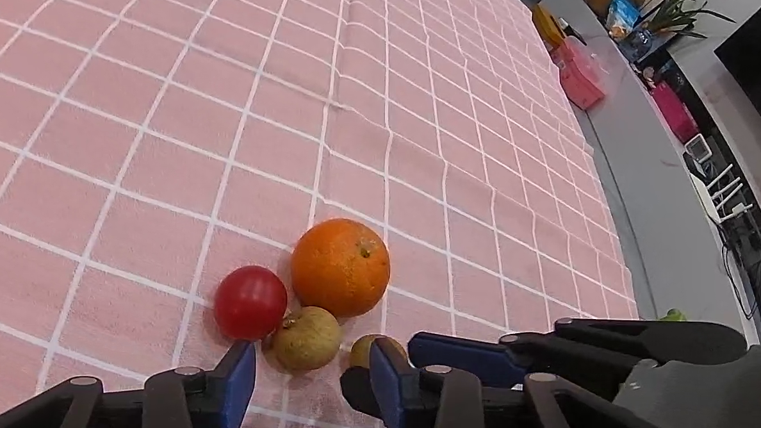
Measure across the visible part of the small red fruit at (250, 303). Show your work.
True span: about 2.9 cm
Endpoints: (213, 298), (287, 308)
Apparent span = sqrt((287 - 213)^2 + (308 - 298)^2) = 75 px
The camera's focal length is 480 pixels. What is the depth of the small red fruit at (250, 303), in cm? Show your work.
Depth = focal length * true span / apparent span = 480 * 2.9 / 75 = 18.6 cm
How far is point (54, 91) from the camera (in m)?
0.205
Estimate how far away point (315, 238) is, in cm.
20.2
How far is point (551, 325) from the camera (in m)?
0.301
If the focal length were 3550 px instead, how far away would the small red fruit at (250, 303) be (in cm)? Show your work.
Depth = focal length * true span / apparent span = 3550 * 2.9 / 75 = 137.3 cm
